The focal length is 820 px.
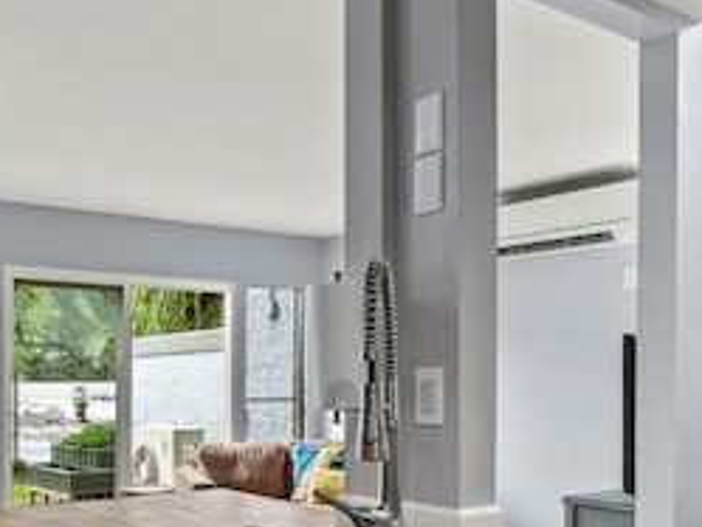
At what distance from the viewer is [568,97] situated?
3863mm

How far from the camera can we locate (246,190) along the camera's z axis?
517cm

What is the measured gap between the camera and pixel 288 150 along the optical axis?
4382 millimetres

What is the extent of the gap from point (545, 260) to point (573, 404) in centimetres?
90

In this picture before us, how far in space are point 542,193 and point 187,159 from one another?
2413 millimetres

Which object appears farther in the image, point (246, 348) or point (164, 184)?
point (246, 348)

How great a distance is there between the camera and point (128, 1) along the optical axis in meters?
2.60

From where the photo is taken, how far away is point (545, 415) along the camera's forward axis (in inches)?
208

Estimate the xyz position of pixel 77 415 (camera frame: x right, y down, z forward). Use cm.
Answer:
(-188, 104, 535)

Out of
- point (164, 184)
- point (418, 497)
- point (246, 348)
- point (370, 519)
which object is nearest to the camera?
point (370, 519)

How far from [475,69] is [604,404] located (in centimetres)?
346

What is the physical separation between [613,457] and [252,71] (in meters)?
3.10

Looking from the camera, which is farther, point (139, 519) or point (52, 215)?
point (52, 215)

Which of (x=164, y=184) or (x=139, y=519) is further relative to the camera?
(x=164, y=184)

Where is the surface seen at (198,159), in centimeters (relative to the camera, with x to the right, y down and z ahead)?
(-83, -55, 443)

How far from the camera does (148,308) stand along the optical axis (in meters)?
5.82

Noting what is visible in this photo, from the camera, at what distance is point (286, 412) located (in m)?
6.71

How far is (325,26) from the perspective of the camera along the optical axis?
2927mm

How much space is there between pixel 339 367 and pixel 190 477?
3.97 meters

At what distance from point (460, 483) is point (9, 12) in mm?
1997

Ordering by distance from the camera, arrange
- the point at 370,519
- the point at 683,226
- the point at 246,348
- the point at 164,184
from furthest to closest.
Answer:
the point at 246,348, the point at 164,184, the point at 683,226, the point at 370,519

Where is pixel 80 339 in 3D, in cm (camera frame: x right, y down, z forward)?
(-186, 51, 540)

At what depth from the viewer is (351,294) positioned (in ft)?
5.54
